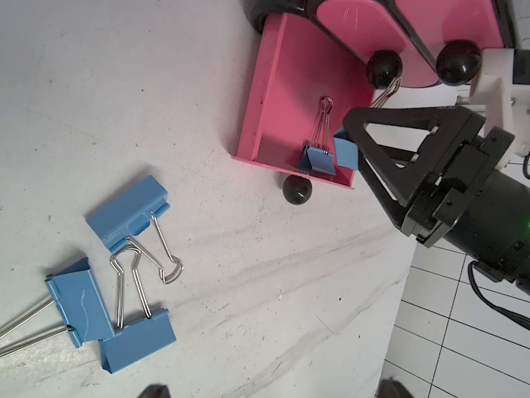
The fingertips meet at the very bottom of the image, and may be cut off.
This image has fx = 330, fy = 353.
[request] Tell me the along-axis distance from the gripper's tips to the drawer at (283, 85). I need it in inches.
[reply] 10.8 in.
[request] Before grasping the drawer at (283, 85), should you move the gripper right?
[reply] Yes.
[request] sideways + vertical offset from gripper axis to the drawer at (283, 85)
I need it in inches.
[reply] 0.9 in right, then 1.8 in up.
